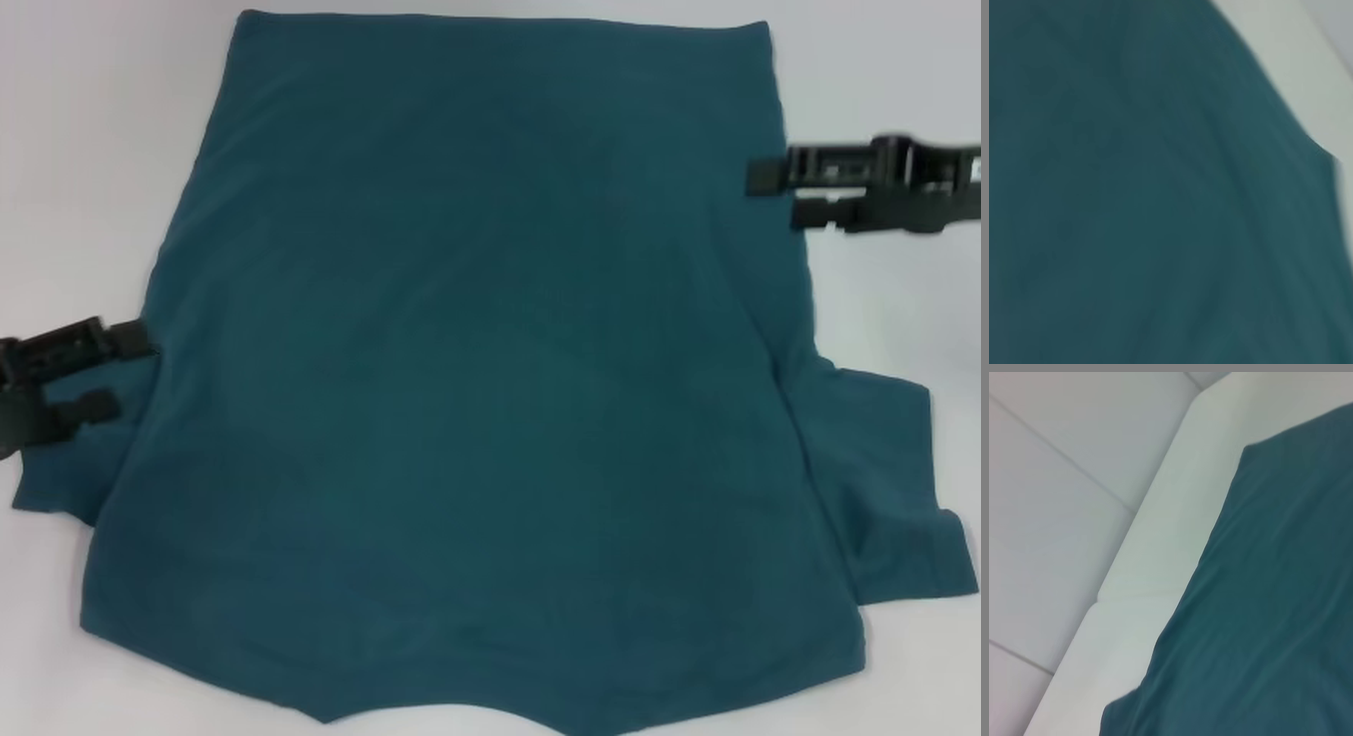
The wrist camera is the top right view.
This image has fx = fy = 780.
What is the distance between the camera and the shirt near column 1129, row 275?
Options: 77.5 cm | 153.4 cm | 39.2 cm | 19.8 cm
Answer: 39.2 cm
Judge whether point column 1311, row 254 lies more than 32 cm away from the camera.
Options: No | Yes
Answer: Yes
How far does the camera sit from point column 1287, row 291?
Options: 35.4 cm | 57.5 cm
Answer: 57.5 cm
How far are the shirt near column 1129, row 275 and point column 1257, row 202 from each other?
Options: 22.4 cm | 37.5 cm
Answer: 22.4 cm
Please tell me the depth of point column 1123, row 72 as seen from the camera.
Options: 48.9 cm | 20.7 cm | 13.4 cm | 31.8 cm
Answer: 48.9 cm
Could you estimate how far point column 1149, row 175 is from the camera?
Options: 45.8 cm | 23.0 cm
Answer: 45.8 cm
